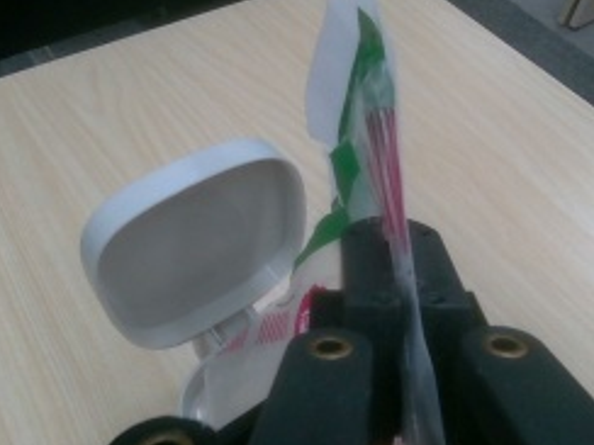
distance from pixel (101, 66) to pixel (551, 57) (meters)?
Best guess: 1.423 m.
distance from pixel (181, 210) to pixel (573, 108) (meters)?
Best guess: 0.405 m.
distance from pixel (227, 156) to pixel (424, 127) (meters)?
Best guess: 0.296 m.
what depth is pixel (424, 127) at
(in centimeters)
Its depth is about 42.0 cm.
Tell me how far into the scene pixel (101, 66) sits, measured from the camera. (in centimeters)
Maybe 45.5 cm.
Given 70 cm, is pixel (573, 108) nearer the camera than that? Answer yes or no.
yes
